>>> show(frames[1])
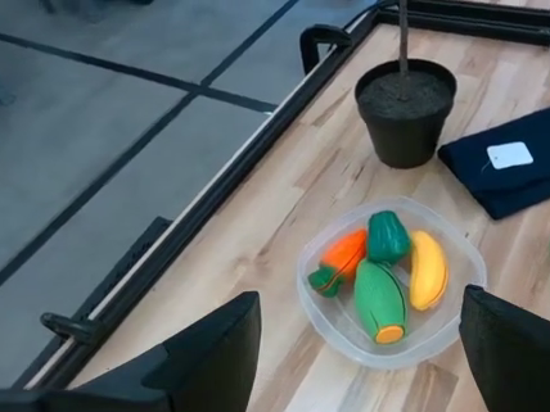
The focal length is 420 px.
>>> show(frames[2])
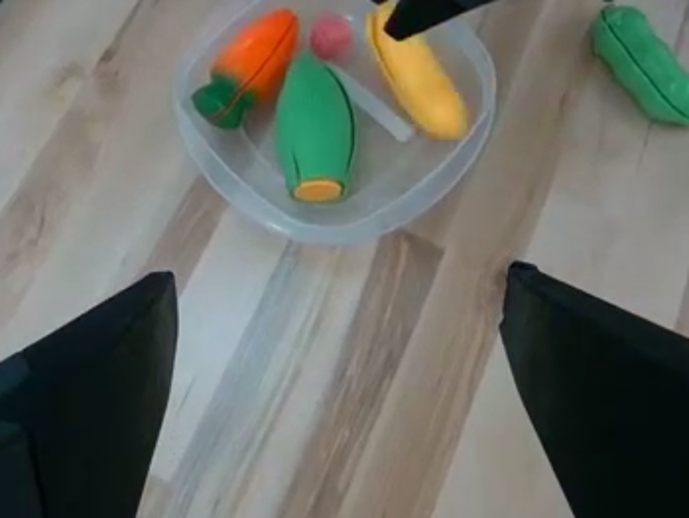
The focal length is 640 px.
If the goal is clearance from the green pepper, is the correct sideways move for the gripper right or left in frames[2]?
Left

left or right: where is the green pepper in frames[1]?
Right

